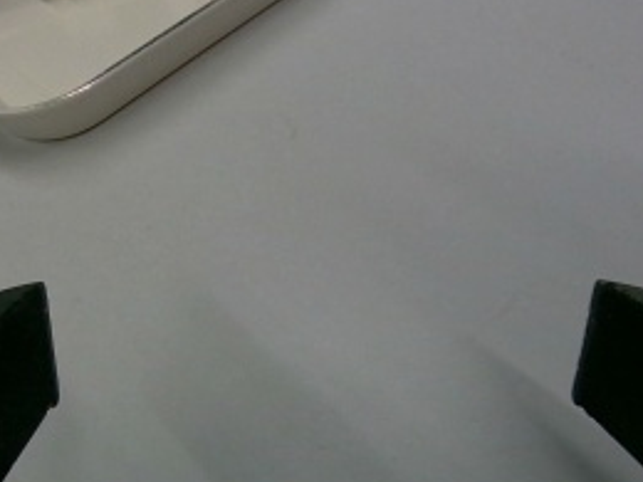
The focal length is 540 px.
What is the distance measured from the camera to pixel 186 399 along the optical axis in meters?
0.115

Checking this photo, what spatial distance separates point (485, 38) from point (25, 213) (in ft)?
0.507

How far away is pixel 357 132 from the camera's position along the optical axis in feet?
0.529

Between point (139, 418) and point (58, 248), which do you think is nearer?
point (139, 418)

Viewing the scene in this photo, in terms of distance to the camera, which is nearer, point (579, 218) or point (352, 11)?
point (579, 218)

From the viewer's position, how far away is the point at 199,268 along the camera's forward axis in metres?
0.136

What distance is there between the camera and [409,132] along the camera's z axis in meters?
0.160

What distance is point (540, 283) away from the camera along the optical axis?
0.130 metres

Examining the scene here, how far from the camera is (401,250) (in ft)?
0.447

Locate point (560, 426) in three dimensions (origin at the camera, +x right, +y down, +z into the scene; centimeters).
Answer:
(4.7, 3.7, 11.0)

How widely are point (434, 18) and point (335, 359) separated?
0.129m

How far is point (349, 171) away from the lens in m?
0.152

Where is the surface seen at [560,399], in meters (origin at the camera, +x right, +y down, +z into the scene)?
(0.048, 0.032, 0.114)

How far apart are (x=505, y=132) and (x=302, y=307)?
0.078 m

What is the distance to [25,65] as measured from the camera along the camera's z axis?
0.188 meters

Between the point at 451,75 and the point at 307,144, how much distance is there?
0.052 metres

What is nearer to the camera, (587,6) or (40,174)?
(40,174)

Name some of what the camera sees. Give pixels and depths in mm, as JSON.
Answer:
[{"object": "tray", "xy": [112, 77], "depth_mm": 158}]
